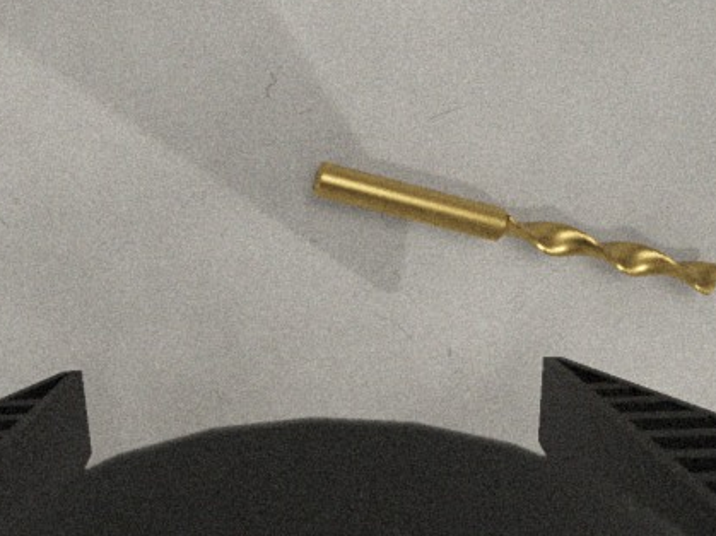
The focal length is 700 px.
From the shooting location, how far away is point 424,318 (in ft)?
0.520

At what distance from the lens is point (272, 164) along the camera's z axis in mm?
142

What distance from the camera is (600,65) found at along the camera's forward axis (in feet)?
0.465

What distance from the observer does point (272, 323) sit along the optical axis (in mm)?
155

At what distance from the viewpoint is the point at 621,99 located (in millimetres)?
145

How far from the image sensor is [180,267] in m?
0.148

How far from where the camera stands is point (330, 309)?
0.155 m

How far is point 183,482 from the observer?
43 mm
